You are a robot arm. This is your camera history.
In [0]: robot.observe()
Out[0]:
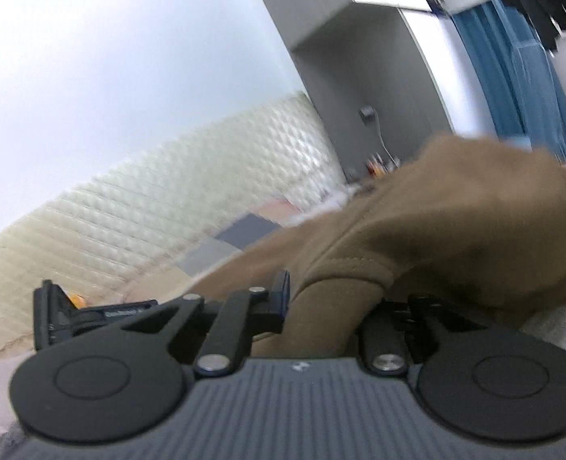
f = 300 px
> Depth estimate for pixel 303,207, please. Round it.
~4 ft
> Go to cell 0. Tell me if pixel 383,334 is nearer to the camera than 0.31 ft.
Yes
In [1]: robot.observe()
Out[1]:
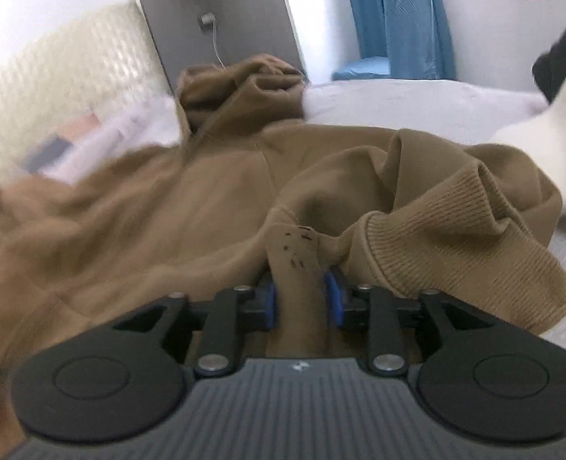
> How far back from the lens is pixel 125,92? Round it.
~3 ft
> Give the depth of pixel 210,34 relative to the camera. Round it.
~4 ft
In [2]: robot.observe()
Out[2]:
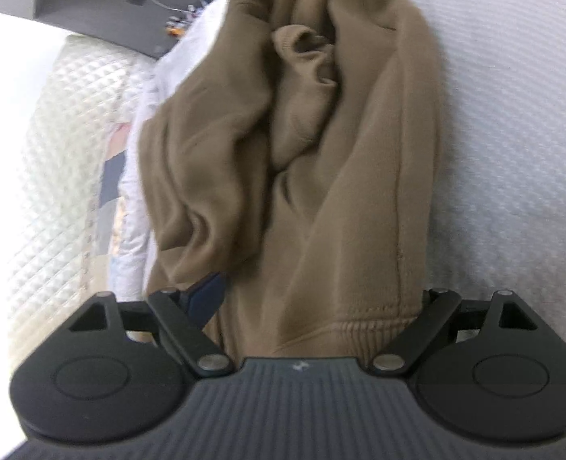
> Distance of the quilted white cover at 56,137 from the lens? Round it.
~3 ft
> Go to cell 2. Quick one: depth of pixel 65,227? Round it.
~3 ft
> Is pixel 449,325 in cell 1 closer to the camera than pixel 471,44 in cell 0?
Yes
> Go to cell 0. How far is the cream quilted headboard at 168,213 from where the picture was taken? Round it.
~3 ft
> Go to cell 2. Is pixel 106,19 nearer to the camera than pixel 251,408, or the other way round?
Pixel 251,408
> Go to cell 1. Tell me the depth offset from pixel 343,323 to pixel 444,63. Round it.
~4 ft
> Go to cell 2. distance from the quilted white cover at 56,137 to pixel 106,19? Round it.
~2 ft
